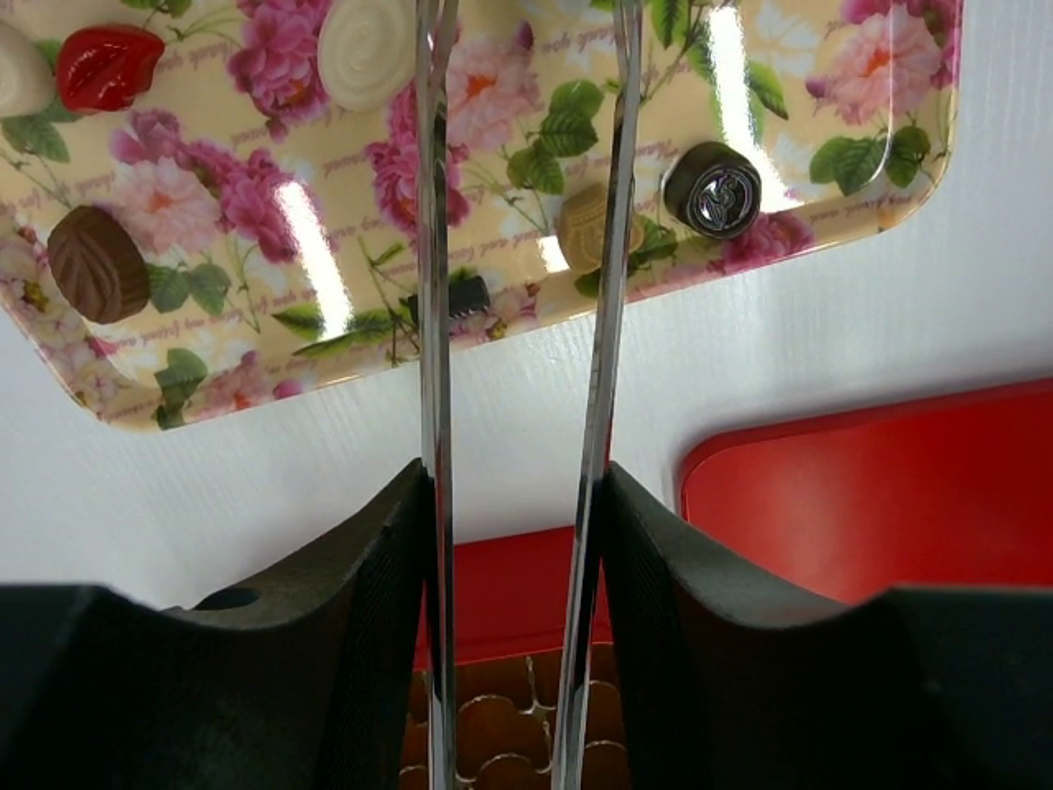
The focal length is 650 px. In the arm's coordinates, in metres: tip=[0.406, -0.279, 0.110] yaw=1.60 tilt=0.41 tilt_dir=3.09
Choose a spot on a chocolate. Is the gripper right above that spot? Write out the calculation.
Chocolate: pixel (711, 191)
Spot straight below the gripper: (506, 332)
Gap right in the picture ≈ 0.063 m
Gap up in the picture ≈ 0.052 m
Picture right, in the arm's axes = (cos(yaw), sin(yaw)) = (cos(1.60), sin(1.60)) = (-0.029, 1.000)
Picture up, in the arm's axes = (-sin(yaw), cos(yaw)) = (-1.000, -0.029)
Move = gap right · picture right + gap up · picture up = 0.063 · (-0.029, 1.000) + 0.052 · (-1.000, -0.029) = (-0.054, 0.061) m
Goal = tip + move = (0.406, -0.279) + (-0.054, 0.061) = (0.352, -0.218) m
Distance to move = √((-0.054)² + 0.061²) = 0.081 m
Lined up (within 0.02 m)? 0.081 ≥ 0.02, so no
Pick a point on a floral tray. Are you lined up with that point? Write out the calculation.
Floral tray: pixel (214, 371)
Spot straight below the gripper: (506, 332)
Gap right in the picture ≈ -0.105 m
Gap up in the picture ≈ -0.013 m
Picture right, in the arm's axes = (cos(yaw), sin(yaw)) = (cos(1.60), sin(1.60)) = (-0.029, 1.000)
Picture up, in the arm's axes = (-sin(yaw), cos(yaw)) = (-1.000, -0.029)
Move = gap right · picture right + gap up · picture up = -0.105 · (-0.029, 1.000) + (-0.013) · (-1.000, -0.029) = (0.016, -0.105) m
Goal = tip + move = (0.406, -0.279) + (0.016, -0.105) = (0.422, -0.384) m
Distance to move = √(0.016² + (-0.105)²) = 0.106 m
Lined up (within 0.02 m)? 0.106 ≥ 0.02, so no
